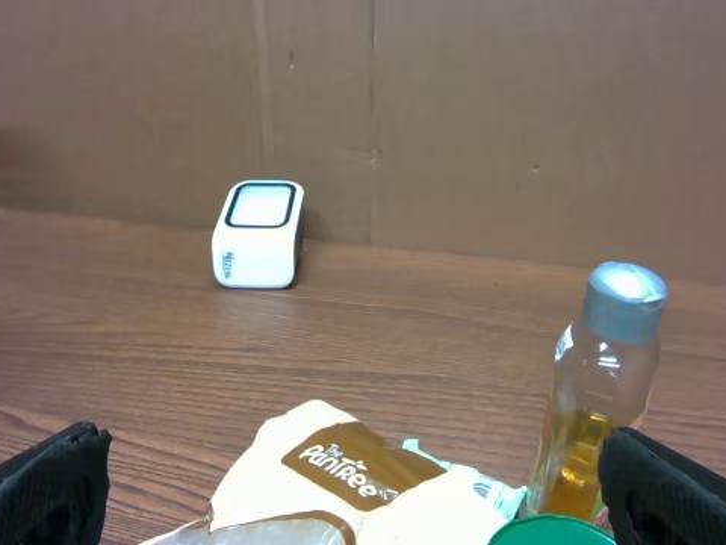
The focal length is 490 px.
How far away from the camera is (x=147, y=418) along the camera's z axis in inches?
14.25

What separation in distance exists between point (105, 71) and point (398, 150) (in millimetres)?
420

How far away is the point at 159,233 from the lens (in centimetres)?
69.3

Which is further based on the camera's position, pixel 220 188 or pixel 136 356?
pixel 220 188

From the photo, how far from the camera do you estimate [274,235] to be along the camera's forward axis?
1.716ft

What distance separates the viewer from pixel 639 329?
201 millimetres

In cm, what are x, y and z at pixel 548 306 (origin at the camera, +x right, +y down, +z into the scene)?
(19.3, 3.5, 50.9)

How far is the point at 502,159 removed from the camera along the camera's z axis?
0.568 metres

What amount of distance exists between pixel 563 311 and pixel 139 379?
40.2 cm

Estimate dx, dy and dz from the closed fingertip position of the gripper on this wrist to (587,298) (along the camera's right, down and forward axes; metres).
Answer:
(0.099, -0.023, 0.121)

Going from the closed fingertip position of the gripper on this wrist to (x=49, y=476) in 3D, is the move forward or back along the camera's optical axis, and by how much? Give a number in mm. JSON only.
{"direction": "back", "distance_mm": 19}

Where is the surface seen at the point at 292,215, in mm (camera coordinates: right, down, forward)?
(-78, -63, 545)

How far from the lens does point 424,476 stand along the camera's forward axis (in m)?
0.254

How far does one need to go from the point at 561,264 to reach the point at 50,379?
0.548m

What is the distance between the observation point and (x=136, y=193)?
0.732 metres

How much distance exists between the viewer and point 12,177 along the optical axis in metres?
0.793

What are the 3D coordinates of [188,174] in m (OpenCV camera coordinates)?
(-0.247, -0.138, 0.694)

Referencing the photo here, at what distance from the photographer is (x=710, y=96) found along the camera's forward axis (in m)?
0.488

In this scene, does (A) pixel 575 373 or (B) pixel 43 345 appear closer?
(A) pixel 575 373

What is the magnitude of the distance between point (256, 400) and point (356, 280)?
0.215 metres

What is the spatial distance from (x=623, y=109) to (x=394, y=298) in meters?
0.315

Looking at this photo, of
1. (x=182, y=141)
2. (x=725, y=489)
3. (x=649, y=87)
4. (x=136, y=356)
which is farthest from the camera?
(x=182, y=141)

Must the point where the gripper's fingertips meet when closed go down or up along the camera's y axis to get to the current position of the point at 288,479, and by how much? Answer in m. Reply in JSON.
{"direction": "down", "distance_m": 0.071}

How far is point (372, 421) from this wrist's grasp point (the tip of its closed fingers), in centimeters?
27.3

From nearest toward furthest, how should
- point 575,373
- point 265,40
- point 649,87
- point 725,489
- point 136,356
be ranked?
point 725,489, point 575,373, point 136,356, point 649,87, point 265,40

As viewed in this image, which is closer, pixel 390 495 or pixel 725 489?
pixel 725 489

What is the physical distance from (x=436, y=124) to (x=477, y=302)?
0.214 metres
